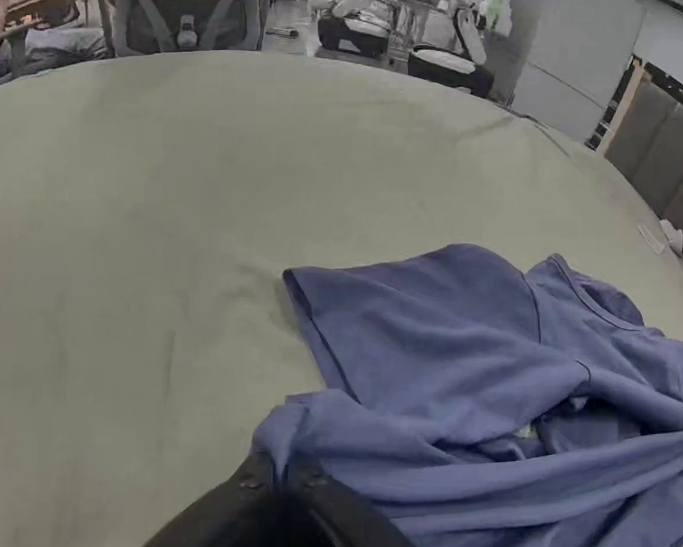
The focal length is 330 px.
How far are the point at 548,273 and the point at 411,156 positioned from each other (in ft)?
0.716

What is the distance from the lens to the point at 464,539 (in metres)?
0.128

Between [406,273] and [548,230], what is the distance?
0.275 metres

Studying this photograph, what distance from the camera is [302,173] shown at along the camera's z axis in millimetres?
334

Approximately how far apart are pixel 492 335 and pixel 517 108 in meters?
3.255

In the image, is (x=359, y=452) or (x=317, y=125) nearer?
(x=359, y=452)

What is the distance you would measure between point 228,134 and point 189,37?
66.7cm

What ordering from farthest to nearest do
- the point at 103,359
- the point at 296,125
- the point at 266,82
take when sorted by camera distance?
1. the point at 266,82
2. the point at 296,125
3. the point at 103,359

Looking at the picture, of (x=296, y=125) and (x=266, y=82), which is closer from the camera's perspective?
(x=296, y=125)

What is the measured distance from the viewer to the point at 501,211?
1.269 feet

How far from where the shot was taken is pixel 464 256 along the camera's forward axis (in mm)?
270

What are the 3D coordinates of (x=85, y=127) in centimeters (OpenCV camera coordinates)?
(-34.0, -22.0, 34.7)

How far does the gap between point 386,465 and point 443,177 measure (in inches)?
13.91

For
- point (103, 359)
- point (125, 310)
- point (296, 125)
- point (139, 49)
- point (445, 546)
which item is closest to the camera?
point (445, 546)

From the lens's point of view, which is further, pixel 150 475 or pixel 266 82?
pixel 266 82

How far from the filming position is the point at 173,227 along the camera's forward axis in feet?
0.805

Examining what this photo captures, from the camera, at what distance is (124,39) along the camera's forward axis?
28.11 inches

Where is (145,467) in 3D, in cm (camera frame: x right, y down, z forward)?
(-9.6, 9.7, 12.9)

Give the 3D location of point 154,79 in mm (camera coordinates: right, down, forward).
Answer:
(-321, -374, 493)

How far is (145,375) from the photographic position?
0.162 metres

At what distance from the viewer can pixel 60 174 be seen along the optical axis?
0.890ft

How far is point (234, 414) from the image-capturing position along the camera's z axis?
0.532 ft

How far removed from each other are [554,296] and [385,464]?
25.1 cm
